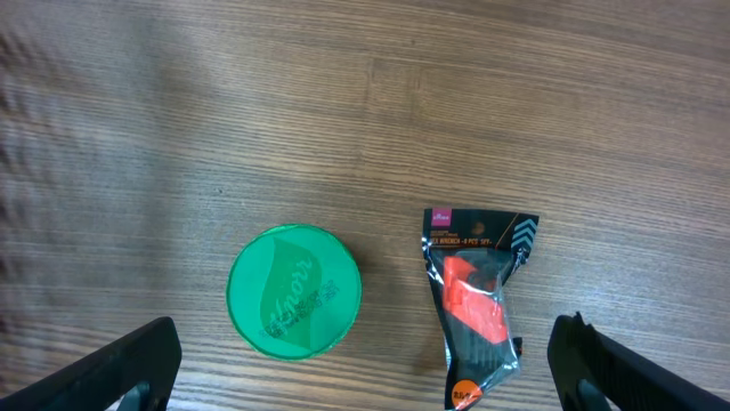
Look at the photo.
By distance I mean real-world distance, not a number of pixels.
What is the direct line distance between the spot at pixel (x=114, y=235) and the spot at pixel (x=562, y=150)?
13.3 in
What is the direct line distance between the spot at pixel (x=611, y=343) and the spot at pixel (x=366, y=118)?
9.0 in
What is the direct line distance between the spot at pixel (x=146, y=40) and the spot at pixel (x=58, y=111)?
3.1 in
